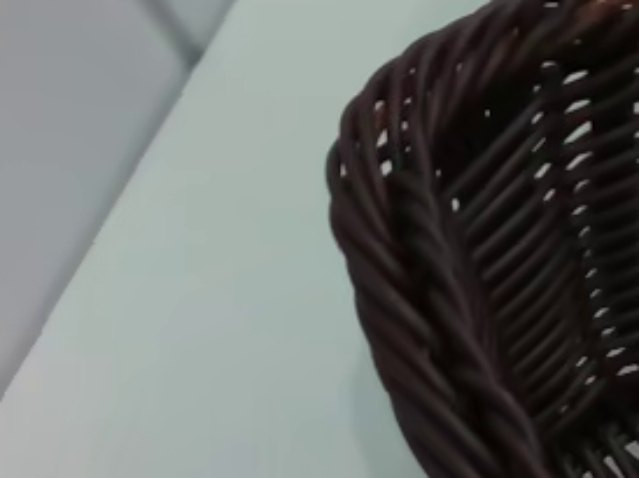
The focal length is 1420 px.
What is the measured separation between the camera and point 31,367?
451 millimetres

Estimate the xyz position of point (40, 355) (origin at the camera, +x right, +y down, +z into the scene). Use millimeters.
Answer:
(-88, 37, 453)

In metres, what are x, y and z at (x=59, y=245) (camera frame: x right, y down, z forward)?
(-0.084, 0.002, 0.459)

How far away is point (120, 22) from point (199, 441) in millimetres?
139

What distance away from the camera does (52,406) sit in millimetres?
439

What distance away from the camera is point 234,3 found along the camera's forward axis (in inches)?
19.97

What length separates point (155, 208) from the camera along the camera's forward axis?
0.468 meters

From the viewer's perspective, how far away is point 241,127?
47.2 centimetres

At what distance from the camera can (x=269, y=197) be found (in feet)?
1.479

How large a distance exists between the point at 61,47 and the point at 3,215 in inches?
2.16

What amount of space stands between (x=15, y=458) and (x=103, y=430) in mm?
30

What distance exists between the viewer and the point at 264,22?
0.494m

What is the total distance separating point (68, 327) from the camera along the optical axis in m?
0.455

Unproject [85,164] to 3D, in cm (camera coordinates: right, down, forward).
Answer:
(-7.6, -2.4, 46.0)

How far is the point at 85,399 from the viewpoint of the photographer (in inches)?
17.14

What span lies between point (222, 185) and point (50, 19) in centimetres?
7.7

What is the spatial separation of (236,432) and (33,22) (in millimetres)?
136

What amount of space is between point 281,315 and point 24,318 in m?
0.085
